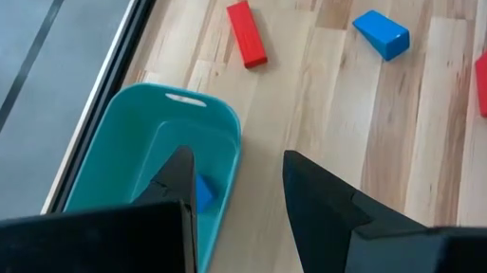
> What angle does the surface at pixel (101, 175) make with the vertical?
Around 9°.
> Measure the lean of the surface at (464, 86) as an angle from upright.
Around 90°.
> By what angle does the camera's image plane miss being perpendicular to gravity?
Around 19°.
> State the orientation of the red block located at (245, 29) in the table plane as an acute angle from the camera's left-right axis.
Around 75°.
